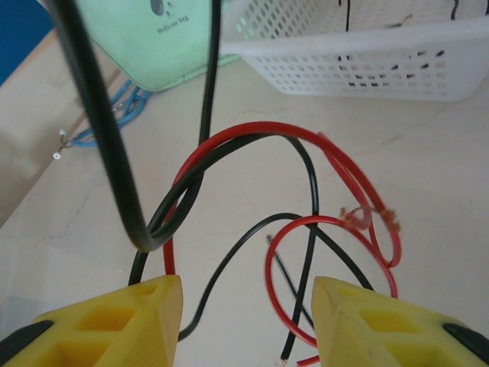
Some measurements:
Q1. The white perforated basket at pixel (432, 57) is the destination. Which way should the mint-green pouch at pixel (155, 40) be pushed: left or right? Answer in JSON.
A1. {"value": "right"}

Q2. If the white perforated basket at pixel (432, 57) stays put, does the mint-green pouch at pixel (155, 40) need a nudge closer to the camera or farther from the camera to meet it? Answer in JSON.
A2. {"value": "closer"}

